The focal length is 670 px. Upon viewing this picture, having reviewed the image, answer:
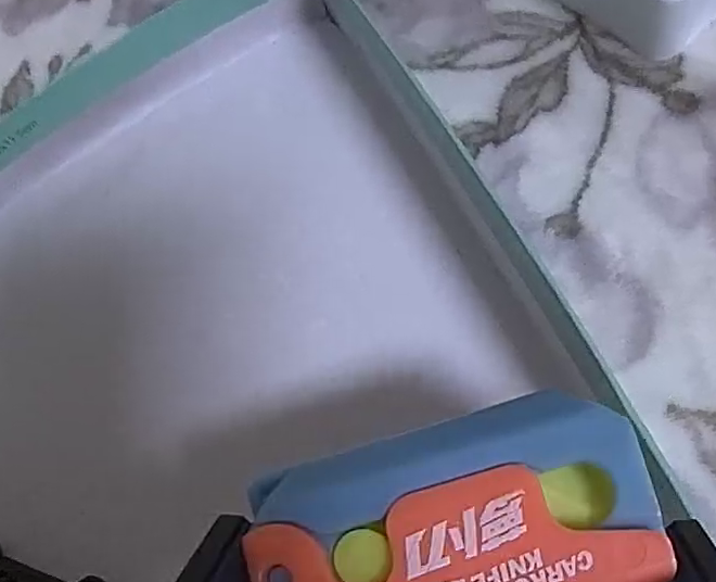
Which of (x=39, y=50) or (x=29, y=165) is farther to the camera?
(x=39, y=50)

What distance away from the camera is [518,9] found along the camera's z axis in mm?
199

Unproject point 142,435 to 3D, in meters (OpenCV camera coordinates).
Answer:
(-0.059, 0.038, 0.172)

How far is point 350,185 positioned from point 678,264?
3.59 inches

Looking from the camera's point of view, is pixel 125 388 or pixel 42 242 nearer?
pixel 125 388

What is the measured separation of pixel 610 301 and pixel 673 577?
83 millimetres

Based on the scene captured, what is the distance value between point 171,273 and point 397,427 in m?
0.079

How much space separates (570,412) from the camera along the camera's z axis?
0.104 metres

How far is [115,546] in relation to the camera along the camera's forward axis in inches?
6.40

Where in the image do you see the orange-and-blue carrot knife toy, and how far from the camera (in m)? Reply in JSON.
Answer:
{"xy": [461, 560], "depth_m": 0.097}

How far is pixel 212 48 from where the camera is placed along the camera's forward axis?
205mm

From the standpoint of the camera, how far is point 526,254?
13.7 cm

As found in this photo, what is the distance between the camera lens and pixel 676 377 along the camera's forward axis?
0.492 feet

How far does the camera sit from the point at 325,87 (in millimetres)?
199

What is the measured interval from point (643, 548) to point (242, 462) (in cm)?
10.3

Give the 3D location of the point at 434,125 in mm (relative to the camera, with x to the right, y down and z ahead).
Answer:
(18, -40, 157)

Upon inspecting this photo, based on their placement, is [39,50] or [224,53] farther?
[39,50]

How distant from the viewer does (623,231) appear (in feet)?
0.544
